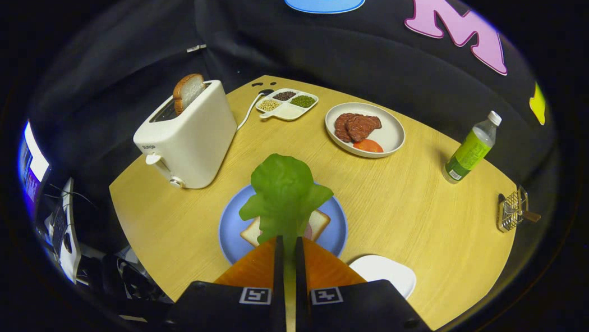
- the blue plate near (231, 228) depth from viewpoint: 10.4 inches.
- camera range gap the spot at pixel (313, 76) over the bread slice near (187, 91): 14.4 inches.
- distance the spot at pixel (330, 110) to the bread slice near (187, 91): 13.2 inches.
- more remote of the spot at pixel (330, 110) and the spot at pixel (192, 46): The spot at pixel (192, 46).
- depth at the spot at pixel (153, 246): 10.0 inches.
